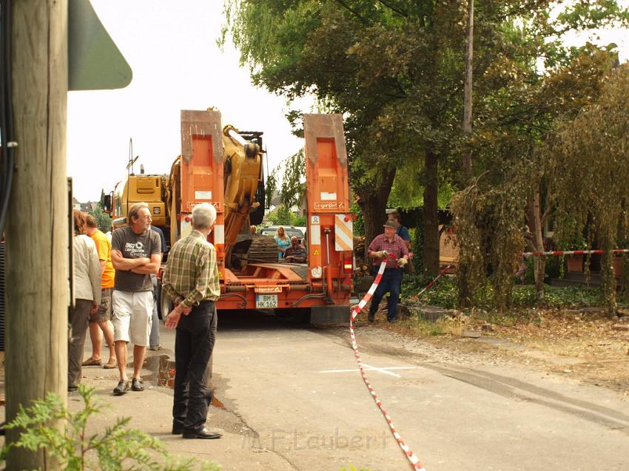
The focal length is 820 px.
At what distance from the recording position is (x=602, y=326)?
12938 mm

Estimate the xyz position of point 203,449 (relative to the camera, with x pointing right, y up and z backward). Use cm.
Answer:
(-80, -155, -588)

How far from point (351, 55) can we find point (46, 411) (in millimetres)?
15396

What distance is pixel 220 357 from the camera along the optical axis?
1064 centimetres

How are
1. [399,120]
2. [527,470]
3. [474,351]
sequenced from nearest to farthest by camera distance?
[527,470], [474,351], [399,120]

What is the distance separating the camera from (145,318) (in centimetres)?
826

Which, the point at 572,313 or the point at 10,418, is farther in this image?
the point at 572,313

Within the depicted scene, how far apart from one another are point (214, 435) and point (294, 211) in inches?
2734

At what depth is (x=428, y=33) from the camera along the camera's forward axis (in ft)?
57.1

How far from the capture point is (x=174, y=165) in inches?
621

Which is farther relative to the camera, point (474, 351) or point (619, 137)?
point (619, 137)

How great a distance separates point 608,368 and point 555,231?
15.9 ft

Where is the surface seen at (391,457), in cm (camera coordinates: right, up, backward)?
(55, -159, -583)

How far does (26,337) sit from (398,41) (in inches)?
561

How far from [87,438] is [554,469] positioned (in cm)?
328

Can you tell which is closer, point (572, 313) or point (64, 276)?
point (64, 276)

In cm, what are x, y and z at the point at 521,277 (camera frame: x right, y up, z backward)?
(491, -100, -1934)

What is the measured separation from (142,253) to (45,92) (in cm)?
487

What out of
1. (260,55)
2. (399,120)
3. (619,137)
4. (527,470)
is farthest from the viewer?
(260,55)

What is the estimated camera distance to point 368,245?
22.8 m

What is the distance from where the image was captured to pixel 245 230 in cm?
1623

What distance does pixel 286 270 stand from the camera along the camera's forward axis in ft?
46.2

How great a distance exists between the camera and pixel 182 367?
6516mm
